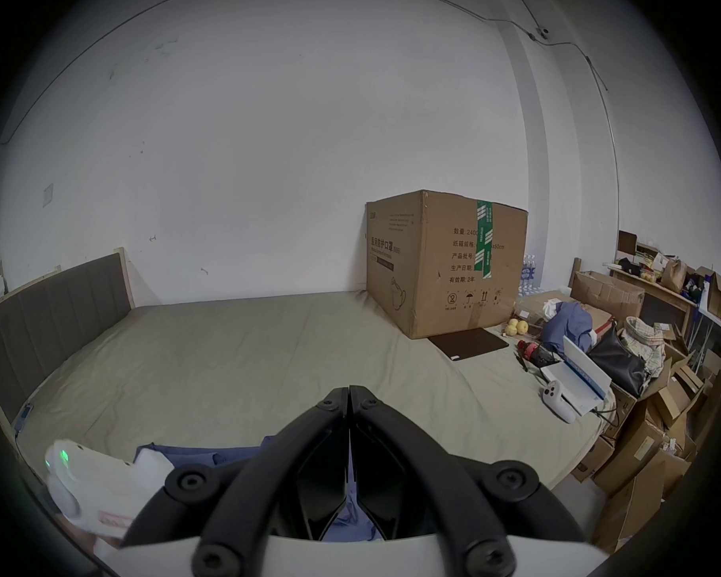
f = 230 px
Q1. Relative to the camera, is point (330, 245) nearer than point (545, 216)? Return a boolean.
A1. True

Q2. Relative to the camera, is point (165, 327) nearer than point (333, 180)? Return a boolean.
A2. True

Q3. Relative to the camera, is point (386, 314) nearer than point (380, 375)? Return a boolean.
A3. False

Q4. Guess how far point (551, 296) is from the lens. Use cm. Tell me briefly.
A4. Looks like 95.6 cm.

